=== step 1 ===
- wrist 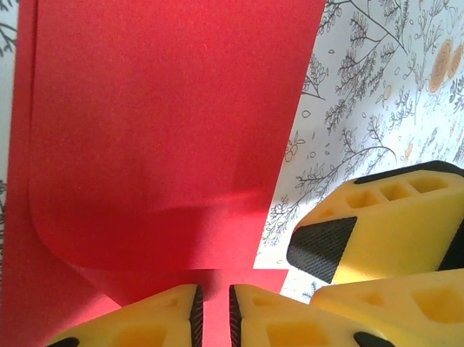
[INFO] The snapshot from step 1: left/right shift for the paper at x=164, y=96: left: 1.4 cm
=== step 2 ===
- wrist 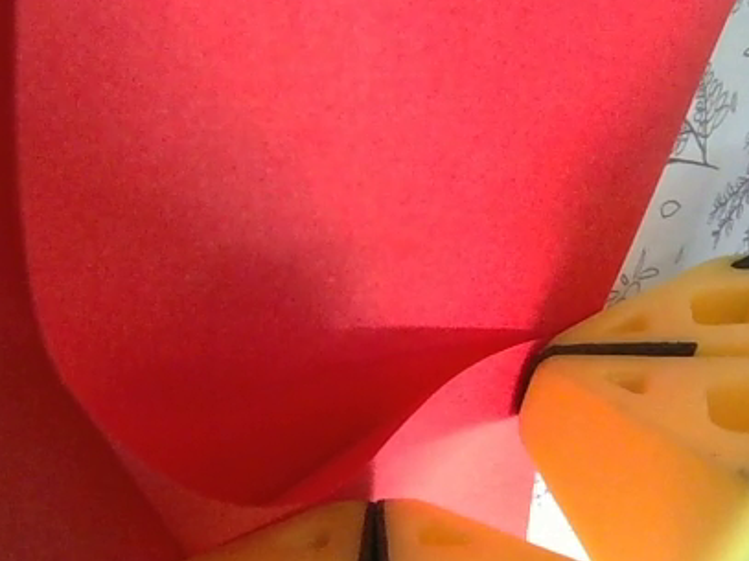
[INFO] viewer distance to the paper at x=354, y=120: 6.6 cm
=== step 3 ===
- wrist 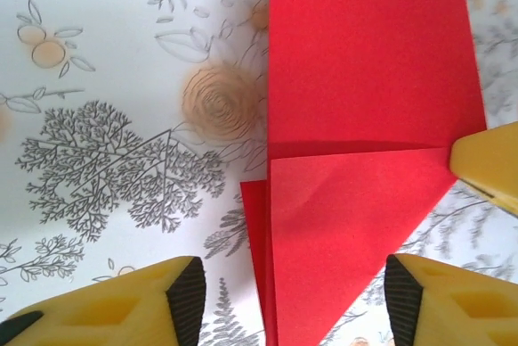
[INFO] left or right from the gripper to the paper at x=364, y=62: right
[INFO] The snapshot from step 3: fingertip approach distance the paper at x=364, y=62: 9.4 cm
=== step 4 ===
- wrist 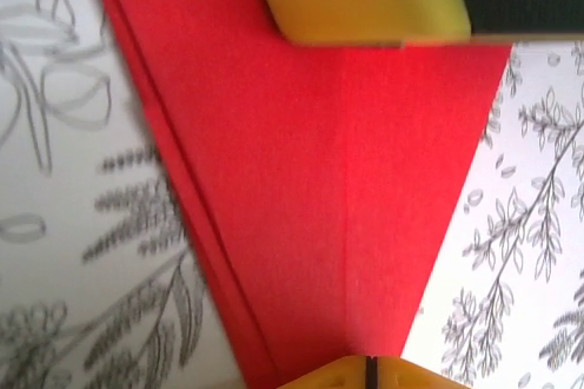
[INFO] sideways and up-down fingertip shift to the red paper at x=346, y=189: left: 0.5 cm; up: 3.6 cm
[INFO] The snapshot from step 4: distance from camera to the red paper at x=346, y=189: 9.2 cm
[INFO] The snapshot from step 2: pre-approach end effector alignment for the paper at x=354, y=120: left: 0.2 cm; up: 5.5 cm
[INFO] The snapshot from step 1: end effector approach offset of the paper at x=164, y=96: 1.9 cm
